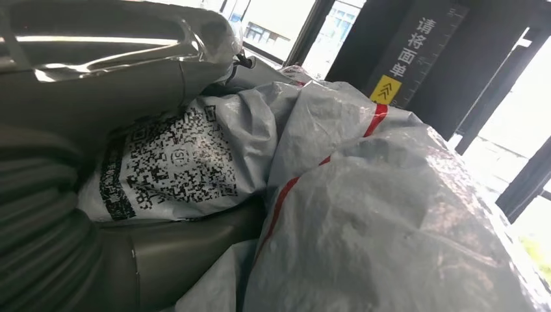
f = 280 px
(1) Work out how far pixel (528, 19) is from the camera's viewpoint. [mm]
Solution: 190 millimeters.
